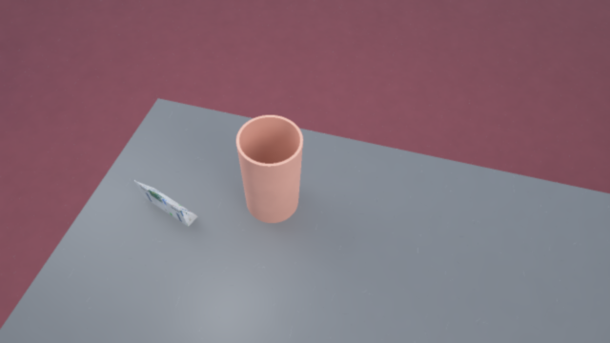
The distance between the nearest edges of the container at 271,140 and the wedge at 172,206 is 9.4 cm.
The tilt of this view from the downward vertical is 35°.
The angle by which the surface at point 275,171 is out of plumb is 0°.
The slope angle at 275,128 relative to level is 90°.
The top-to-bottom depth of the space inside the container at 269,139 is 17.6 cm.
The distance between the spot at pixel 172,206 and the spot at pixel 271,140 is 20.8 cm.
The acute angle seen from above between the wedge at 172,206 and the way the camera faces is 62°.
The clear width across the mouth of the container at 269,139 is 9.5 cm.
